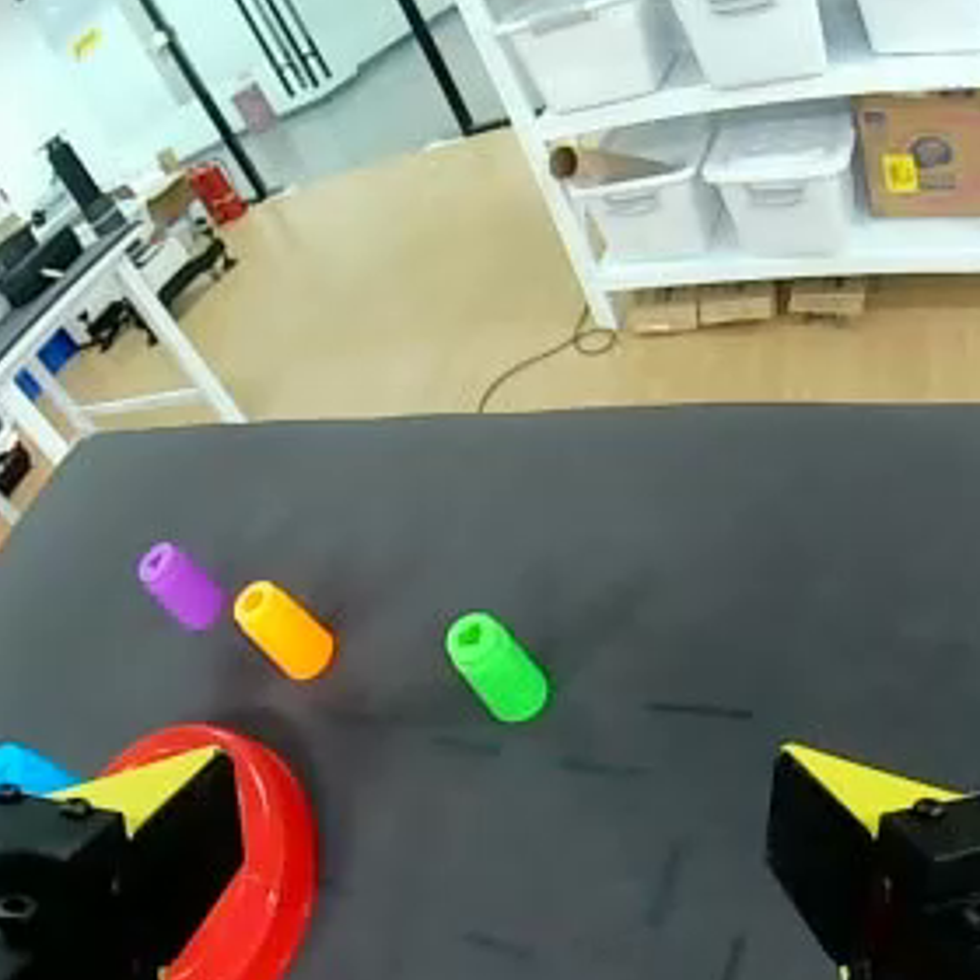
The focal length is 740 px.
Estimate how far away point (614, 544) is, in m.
0.370
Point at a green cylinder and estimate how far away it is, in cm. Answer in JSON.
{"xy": [488, 656], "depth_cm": 29.3}
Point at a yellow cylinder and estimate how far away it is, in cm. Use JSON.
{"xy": [285, 631], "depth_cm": 36.8}
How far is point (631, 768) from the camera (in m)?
0.286
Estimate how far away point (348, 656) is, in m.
0.386
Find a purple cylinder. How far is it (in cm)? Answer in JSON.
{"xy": [169, 575], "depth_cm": 42.0}
